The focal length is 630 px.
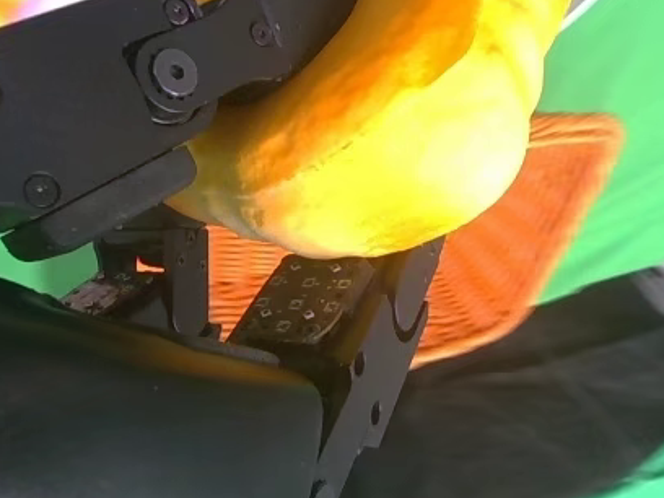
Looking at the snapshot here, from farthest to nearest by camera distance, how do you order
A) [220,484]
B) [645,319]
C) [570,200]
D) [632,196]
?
[645,319], [632,196], [570,200], [220,484]

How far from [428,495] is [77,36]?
0.880m

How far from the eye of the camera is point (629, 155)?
0.540m

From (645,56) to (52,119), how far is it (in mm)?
480

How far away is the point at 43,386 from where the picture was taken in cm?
6.9

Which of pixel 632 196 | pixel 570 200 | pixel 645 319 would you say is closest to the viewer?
pixel 570 200

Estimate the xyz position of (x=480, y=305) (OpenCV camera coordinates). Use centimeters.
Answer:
(10.9, 4.1, 46.5)

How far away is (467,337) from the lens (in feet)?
1.501

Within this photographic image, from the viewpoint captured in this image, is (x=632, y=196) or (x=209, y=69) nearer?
(x=209, y=69)

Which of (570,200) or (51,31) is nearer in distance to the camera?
(51,31)

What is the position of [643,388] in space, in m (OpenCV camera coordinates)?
(0.525, 0.234, 1.060)

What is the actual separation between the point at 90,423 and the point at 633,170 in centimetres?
57.6

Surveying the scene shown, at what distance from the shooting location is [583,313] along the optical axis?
114.8cm

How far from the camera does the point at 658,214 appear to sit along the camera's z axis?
0.632 metres

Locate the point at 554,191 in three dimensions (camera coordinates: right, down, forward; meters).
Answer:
(0.138, -0.036, 0.392)

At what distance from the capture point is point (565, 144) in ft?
1.178

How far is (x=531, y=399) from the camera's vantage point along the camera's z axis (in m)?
1.004

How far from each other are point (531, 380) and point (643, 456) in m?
0.199

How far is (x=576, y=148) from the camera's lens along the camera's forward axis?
361 millimetres

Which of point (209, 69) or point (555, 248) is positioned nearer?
point (209, 69)

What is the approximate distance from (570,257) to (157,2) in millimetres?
576

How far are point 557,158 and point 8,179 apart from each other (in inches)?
13.28

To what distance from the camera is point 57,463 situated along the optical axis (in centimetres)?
6.8
